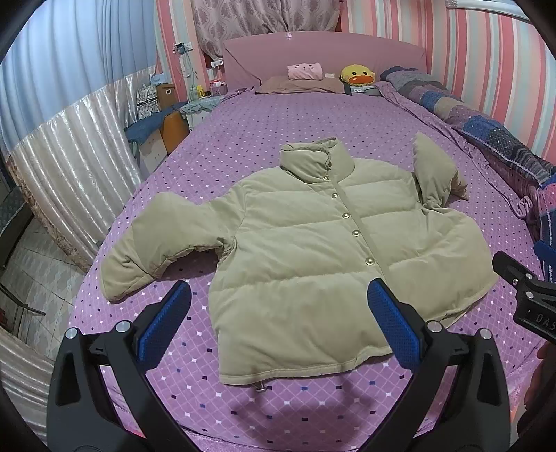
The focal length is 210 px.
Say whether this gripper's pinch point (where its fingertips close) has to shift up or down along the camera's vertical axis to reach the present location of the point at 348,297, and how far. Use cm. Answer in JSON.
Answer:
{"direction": "down", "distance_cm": 7.4}

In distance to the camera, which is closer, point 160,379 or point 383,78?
point 160,379

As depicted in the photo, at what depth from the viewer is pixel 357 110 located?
1.067m

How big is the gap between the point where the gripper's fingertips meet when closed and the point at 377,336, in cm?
20.8

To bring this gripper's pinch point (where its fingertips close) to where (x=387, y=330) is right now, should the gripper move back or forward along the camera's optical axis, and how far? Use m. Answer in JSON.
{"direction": "back", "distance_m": 0.046}

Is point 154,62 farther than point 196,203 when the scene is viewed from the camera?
Yes

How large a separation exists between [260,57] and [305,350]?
2.093 metres

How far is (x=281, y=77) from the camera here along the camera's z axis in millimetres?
1562

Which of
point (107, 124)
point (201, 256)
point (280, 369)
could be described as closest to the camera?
point (280, 369)

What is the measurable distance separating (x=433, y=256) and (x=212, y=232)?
1.345 ft

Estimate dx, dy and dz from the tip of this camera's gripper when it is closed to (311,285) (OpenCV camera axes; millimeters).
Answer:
(50, 60, 179)

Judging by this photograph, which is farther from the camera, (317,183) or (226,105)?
(226,105)

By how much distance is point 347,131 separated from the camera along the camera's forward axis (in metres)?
0.840

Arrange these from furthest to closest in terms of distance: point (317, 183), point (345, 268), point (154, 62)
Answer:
point (154, 62), point (317, 183), point (345, 268)

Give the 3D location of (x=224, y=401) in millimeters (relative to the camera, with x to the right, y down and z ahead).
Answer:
(-81, 270, 233)

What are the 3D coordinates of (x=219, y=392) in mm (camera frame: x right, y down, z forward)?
(-90, 261, 244)

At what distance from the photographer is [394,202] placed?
46.5cm

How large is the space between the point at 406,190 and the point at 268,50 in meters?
1.797

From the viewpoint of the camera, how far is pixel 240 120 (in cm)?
103.3

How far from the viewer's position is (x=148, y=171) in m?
1.592

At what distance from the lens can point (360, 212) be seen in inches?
17.63

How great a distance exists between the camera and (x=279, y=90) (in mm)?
1435

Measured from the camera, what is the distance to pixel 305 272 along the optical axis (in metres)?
0.331

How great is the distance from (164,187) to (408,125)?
118.6cm

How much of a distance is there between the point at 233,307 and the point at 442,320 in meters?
0.348

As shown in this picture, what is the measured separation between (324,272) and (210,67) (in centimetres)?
224.2

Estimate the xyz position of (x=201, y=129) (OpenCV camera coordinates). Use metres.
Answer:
(-0.418, -0.504, 1.039)
